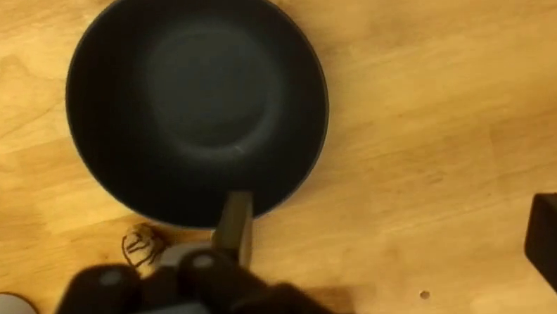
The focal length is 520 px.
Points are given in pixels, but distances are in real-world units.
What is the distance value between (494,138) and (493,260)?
112mm

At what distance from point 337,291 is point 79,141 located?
25.1 cm

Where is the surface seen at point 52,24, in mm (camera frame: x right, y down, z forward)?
(-166, -97, 385)

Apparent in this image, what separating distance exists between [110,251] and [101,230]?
21 millimetres

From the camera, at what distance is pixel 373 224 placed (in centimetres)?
43.8

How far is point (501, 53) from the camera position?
393mm

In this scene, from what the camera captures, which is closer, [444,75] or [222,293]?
[222,293]

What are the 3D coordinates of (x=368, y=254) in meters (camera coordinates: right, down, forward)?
(0.079, 0.085, 0.446)

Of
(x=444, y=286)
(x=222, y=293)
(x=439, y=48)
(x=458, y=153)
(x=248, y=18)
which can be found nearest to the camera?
(x=222, y=293)

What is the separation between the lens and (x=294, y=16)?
38.4 centimetres

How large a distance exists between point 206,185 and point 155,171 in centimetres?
4.0

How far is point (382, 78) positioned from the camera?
1.307 ft

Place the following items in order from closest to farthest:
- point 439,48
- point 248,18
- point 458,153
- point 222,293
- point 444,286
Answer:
point 222,293 < point 248,18 < point 439,48 < point 458,153 < point 444,286

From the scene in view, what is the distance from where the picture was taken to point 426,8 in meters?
0.382

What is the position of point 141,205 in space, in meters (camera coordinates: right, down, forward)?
(-0.096, 0.034, 0.364)

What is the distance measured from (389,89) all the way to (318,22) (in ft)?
0.249

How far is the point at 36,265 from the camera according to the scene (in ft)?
1.469

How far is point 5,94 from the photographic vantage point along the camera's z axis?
40.1 centimetres

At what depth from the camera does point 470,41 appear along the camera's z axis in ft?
1.280

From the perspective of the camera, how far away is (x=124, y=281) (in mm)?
107

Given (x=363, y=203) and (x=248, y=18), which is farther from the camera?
(x=363, y=203)

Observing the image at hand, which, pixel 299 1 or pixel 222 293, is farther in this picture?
pixel 299 1

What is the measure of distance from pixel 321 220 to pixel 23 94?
255 mm
